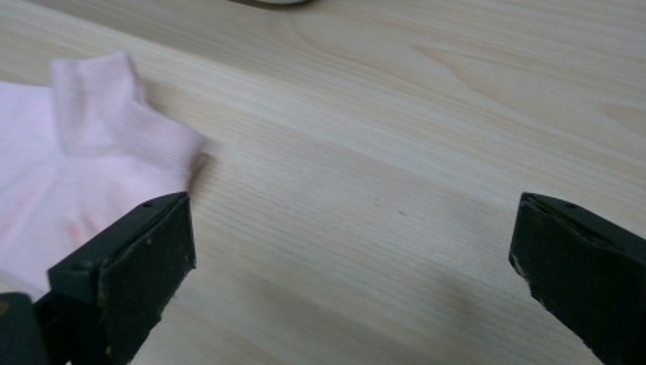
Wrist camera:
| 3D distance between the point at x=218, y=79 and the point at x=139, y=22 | 0.068 m |
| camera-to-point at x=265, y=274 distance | 0.115 m |
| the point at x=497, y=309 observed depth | 0.107 m |
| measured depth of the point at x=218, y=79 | 0.158 m |
